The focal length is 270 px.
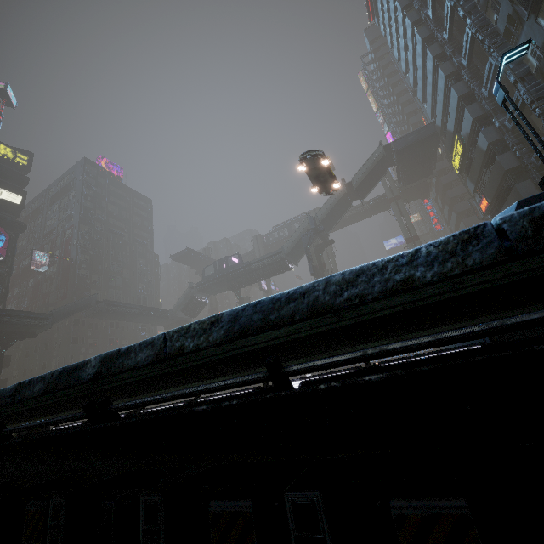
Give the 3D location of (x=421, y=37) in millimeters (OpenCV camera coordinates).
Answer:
(15965, -25061, 29109)

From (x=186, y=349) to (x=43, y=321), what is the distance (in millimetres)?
42667

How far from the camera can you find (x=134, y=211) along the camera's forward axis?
67562mm

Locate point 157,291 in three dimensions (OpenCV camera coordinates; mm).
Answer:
(-27005, 4718, 64250)

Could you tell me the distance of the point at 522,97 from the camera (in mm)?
18719

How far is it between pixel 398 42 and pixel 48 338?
227 ft

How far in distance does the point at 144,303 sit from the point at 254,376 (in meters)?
62.6

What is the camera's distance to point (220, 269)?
47.5 metres

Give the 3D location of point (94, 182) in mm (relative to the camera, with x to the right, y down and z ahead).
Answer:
(-37363, -18906, 57344)

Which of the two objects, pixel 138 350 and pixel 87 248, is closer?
pixel 138 350

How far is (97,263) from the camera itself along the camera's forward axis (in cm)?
5331

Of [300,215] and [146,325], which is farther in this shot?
[300,215]

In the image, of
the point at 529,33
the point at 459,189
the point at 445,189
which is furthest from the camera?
the point at 445,189

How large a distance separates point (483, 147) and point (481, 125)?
198 cm

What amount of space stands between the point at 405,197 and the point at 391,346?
62.6 meters

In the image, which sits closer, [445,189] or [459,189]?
[459,189]

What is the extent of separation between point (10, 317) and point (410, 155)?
5505 centimetres

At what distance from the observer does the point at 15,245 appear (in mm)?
40625

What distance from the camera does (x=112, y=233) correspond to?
5691 cm

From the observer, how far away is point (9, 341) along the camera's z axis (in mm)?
32094

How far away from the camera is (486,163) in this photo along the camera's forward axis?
2605 centimetres

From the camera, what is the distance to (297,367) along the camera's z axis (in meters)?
1.81

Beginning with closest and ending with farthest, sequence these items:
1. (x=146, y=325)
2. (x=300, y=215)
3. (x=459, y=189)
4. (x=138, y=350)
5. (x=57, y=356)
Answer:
(x=138, y=350), (x=57, y=356), (x=459, y=189), (x=146, y=325), (x=300, y=215)
